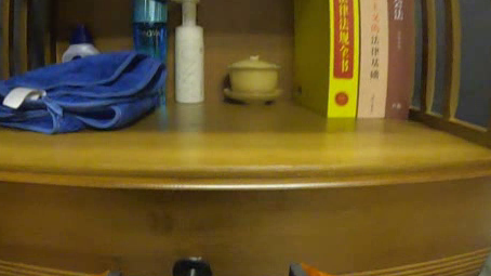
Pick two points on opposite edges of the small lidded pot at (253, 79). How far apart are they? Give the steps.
Physical span ≈ 8.7 cm
Edges: (224, 80), (279, 80)
Span in the image = 279 − 224 = 55 px
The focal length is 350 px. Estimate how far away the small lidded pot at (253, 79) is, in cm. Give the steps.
Distance from the camera = focal length × physical span ÷ span in the image = 350 × 8.7 ÷ 55 = 55.4 cm
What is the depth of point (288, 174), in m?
0.245
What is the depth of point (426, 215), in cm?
24.3
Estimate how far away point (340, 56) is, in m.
0.424
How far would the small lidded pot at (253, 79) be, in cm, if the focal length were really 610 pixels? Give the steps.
Distance from the camera = focal length × physical span ÷ span in the image = 610 × 8.7 ÷ 55 = 96.5 cm
